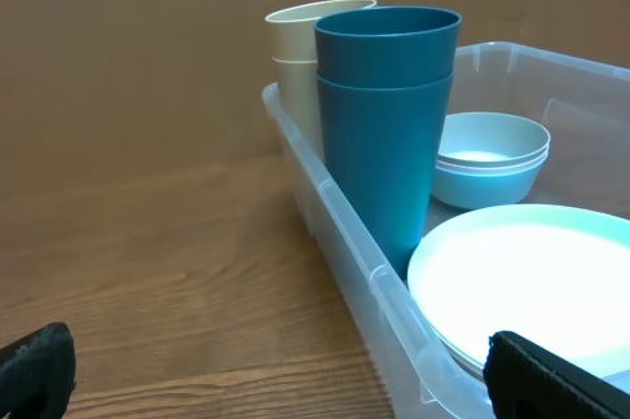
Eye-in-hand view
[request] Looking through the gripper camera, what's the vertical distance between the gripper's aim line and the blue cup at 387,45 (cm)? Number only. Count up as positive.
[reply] 4.5
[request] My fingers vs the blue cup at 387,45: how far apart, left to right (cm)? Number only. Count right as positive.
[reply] 5.7
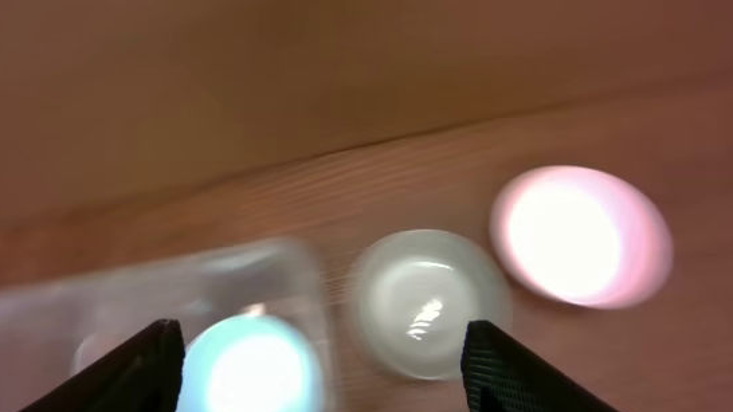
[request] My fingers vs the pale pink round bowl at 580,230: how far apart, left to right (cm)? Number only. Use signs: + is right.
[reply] 23.9
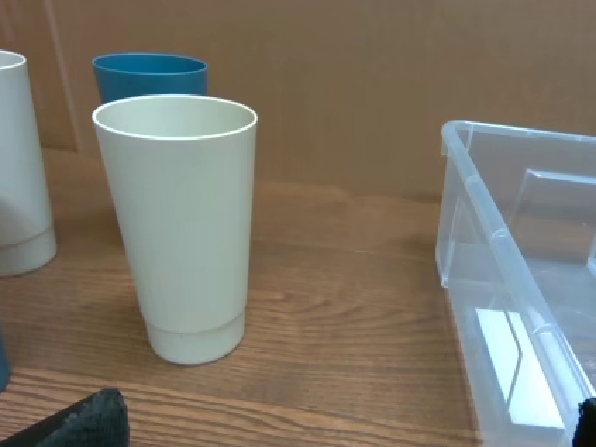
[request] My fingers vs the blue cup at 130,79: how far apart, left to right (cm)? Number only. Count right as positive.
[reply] -17.1
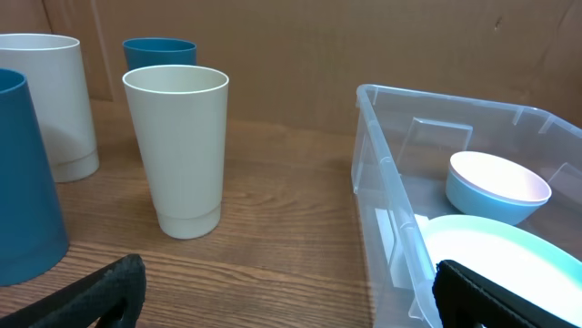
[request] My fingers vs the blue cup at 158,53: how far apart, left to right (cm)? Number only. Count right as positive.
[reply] -15.7
